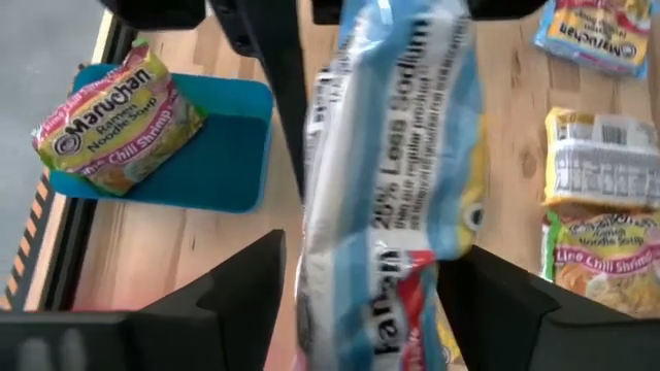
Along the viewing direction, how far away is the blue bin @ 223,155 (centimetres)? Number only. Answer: 36
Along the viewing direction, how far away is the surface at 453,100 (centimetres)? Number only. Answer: 7
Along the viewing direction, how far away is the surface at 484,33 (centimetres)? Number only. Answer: 41
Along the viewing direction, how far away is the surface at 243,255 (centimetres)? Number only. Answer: 8
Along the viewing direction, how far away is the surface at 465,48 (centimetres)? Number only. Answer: 7
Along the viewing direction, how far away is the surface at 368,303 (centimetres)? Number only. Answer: 7
